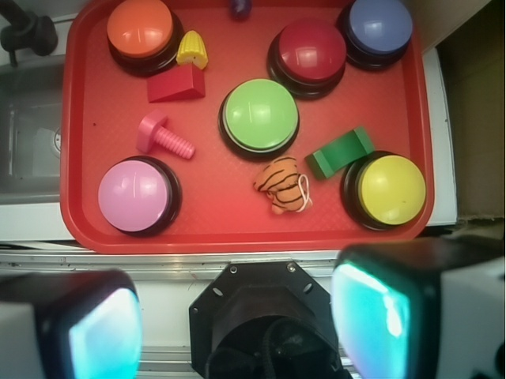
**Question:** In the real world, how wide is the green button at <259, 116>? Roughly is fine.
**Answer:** 8 cm

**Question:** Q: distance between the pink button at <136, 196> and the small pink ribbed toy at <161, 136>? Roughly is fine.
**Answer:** 6 cm

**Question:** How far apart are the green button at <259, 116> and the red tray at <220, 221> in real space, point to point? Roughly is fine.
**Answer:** 12 cm

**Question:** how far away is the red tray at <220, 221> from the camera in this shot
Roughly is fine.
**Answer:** 28 cm

